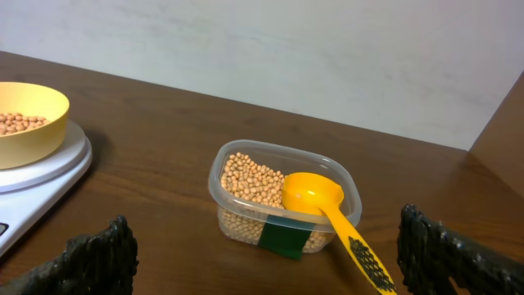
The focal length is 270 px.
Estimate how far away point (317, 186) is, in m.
0.296
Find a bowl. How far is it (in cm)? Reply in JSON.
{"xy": [31, 99], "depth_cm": 30.7}
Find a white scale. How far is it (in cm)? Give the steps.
Location: (35, 183)
Endpoints: (16, 167), (52, 204)
Size in pixels = √((52 − 16)² + (204 − 167)²) = 52 px
Physical size ≈ 5.0 cm
Distance from the camera = focal length × physical size / size in pixels = 270 × 5.0 / 52 = 26.0 cm
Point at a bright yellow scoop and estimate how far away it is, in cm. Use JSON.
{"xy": [312, 193], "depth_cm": 28.5}
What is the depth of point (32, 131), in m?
0.243
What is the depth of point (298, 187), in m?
0.295
